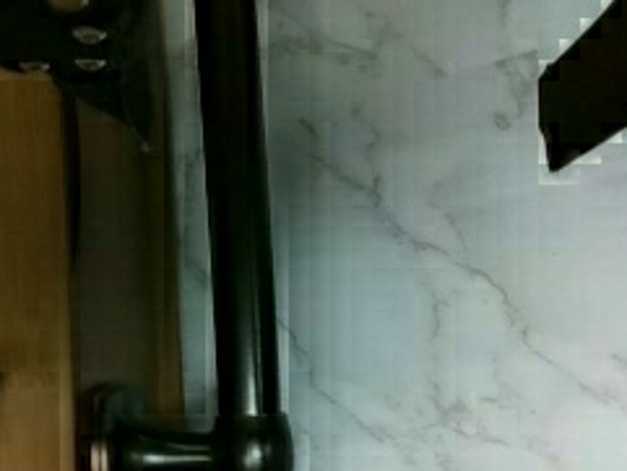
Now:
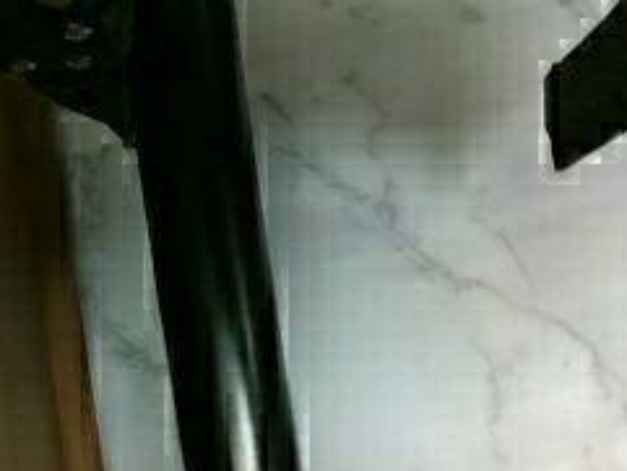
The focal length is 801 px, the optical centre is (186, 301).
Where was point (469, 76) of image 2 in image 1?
[434, 111]
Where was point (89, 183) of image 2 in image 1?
[186, 170]
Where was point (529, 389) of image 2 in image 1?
[458, 316]
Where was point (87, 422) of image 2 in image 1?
[172, 318]
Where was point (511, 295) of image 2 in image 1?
[451, 255]
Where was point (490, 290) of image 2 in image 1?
[438, 251]
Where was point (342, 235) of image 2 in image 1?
[344, 211]
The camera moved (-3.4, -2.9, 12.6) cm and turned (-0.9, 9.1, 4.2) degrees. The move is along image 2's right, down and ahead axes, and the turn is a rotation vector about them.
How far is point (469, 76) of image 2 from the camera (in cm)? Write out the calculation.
Match in image 1: (434, 111)
Lens distortion: small
With the camera's turn undone = (434, 111) rotated by (0.9, -9.1, -4.2) degrees = (286, 92)
Shift in x = 286 - 469 = -183 px
Pixels from centre = 286 - 186 = 100 px
Depth = (focal length × move right - pixels from centre × move ahead) / shift = (801 × (-3.4) - 100 × 12.6) / (-183) = (-2723.4 - 1260) / (-183) = -3983.4 / (-183) = 21.8 cm
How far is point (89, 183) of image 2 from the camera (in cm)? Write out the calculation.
Match in image 1: (186, 170)
Lens distortion: small
With the camera's turn undone = (186, 170) rotated by (0.9, -9.1, -4.2) degrees = (47, 160)
Shift in x = 47 - 89 = -42 px
Pixels from centre = 47 - 186 = -139 px
Depth = (focal length × move right - pixels from centre × move ahead) / shift = (801 × (-3.4) - (-139) × 12.6) / (-42) = (-2723.4 - (-1751.4)) / (-42) = -972 / (-42) = 23.1 cm
